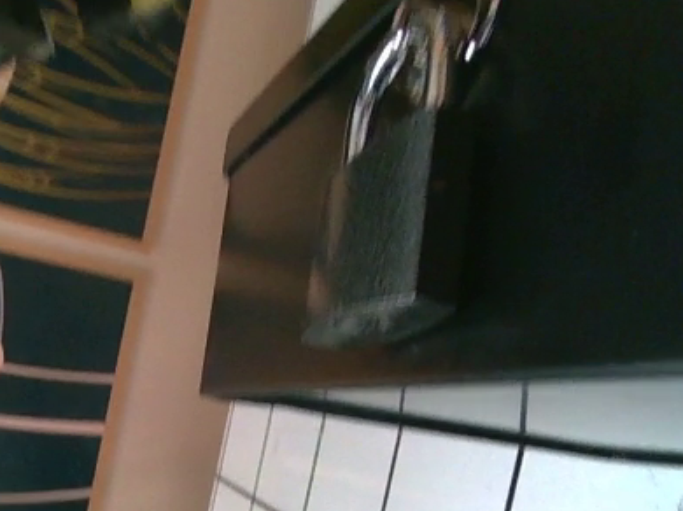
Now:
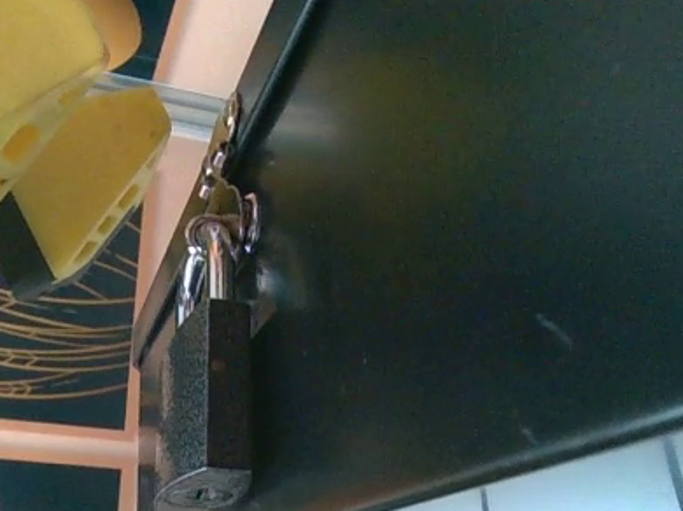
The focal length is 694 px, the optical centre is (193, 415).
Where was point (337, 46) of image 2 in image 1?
out of view
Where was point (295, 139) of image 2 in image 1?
out of view
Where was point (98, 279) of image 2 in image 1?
[135, 69]
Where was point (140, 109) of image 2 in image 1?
out of view
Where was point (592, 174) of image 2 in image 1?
out of view
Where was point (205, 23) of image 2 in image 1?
out of view
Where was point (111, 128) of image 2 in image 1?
out of view
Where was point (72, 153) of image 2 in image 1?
out of view
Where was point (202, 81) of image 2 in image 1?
out of view
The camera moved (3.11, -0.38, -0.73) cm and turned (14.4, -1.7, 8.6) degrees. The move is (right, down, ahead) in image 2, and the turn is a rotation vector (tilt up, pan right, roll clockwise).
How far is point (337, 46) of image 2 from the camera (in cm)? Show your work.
In image 1: out of view, so can't triangulate
Depth ≈ 9.2 cm
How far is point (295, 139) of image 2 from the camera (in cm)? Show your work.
In image 1: out of view, so can't triangulate
Depth ≈ 10.4 cm
